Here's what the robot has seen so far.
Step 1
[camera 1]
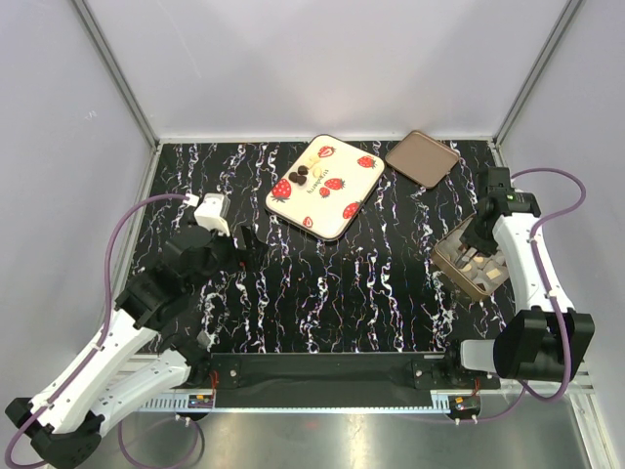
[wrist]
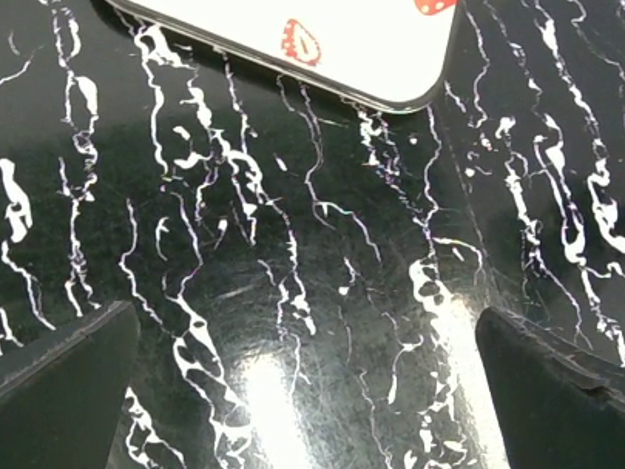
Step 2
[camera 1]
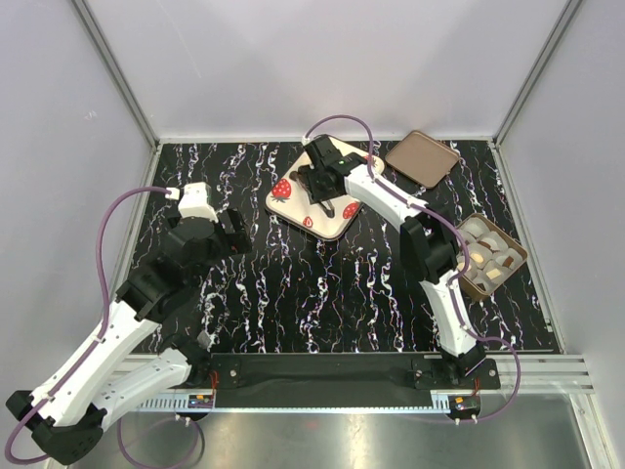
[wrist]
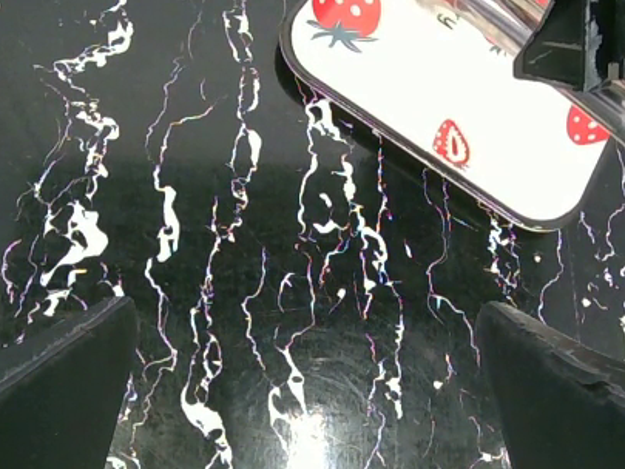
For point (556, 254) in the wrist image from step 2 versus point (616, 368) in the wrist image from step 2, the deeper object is point (556, 254) in the wrist image from step 2.
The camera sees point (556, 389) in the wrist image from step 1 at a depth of 4 inches.
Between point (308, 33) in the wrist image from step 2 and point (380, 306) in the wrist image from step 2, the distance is 8 inches.
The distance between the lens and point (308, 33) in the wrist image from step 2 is 18 inches.
